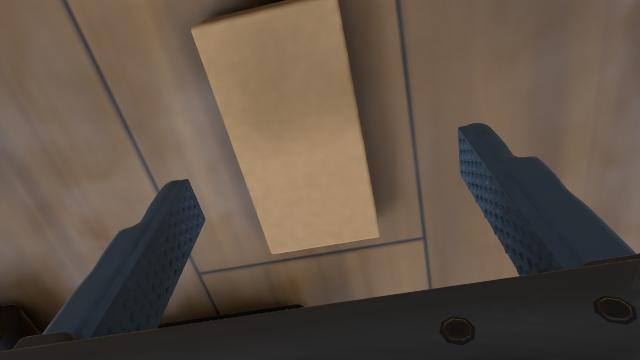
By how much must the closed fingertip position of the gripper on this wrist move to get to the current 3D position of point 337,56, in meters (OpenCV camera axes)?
(0.006, -0.049, 0.012)

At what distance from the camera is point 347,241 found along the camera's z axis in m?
0.212

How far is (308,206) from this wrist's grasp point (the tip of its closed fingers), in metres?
0.051

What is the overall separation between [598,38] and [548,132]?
46 mm

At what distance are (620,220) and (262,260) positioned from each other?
0.205m

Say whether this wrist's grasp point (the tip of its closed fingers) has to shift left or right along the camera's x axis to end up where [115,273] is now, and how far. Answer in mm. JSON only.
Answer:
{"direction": "left", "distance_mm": 56}

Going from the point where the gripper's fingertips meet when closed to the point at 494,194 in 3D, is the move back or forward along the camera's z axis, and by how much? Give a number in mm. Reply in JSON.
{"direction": "back", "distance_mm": 42}

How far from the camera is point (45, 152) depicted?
0.686 feet

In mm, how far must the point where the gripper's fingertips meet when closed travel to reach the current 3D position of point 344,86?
43

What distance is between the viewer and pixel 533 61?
0.182 m

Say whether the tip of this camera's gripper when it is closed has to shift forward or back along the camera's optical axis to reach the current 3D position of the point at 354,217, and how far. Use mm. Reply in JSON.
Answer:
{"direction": "forward", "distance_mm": 52}

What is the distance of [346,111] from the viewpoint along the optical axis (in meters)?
0.176

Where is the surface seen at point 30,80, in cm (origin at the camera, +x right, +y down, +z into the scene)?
(-13.7, -4.7, 19.0)

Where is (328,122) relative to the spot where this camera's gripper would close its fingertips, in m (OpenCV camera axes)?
(0.003, -0.024, 0.026)

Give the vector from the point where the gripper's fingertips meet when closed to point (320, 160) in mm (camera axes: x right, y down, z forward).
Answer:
(-1, -8, 36)

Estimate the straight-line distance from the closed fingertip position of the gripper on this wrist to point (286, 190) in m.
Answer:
0.048

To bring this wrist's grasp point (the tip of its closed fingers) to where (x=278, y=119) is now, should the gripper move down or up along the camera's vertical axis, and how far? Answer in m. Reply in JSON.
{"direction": "up", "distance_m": 0.025}

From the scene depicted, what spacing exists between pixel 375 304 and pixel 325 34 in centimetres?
12.4

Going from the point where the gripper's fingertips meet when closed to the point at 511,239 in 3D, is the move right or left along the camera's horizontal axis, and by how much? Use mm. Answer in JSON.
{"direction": "right", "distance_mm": 48}

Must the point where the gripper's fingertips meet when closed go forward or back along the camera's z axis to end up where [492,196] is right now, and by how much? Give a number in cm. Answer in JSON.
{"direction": "back", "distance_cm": 3.8}
